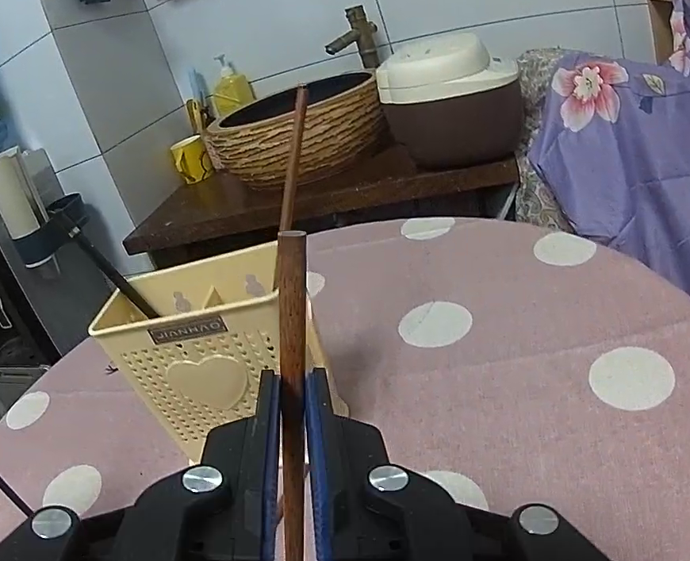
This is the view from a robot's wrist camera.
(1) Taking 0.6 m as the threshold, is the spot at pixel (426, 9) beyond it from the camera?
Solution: Yes
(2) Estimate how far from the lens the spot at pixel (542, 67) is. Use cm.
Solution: 83.9 cm
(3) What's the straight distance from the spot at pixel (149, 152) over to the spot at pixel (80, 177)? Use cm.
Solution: 18.9 cm
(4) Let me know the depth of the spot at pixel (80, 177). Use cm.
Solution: 96.6 cm
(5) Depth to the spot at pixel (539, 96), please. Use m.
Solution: 0.774 m
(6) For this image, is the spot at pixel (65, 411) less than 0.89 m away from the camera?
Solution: Yes
